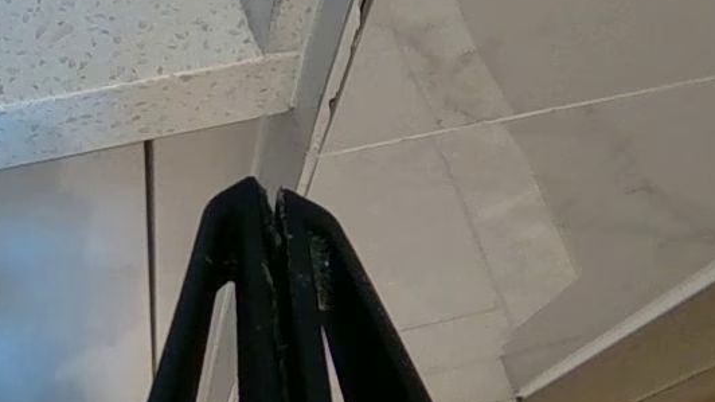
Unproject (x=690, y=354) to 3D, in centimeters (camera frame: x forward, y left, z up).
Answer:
(84.9, -29.9, -14.3)

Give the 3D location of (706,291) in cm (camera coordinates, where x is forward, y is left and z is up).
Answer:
(81.1, -29.7, -8.1)

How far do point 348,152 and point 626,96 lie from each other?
0.413 feet

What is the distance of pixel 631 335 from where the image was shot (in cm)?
90.2

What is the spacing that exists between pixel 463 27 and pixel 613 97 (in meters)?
0.119

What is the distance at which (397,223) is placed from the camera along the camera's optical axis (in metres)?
0.447

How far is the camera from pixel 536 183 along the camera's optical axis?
0.458 m

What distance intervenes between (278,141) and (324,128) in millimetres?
51

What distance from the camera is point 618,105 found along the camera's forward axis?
39.9 centimetres

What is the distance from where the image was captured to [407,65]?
0.306 metres

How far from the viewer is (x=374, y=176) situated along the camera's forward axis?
38.5 cm

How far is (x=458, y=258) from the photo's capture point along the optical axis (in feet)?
1.764

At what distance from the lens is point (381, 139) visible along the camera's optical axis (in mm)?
350

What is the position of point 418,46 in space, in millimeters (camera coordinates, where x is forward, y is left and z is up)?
(297, -18, 51)

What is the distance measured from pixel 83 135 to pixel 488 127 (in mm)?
169

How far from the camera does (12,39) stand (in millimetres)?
283
